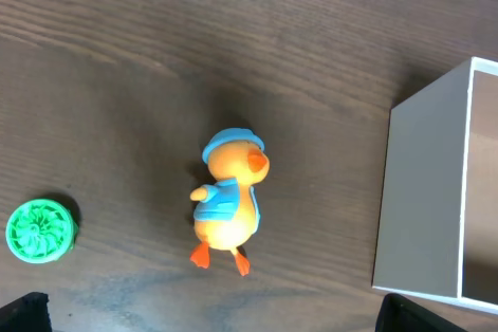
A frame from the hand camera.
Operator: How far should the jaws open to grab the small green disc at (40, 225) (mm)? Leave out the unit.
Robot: 53
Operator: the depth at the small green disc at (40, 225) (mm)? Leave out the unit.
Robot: 276
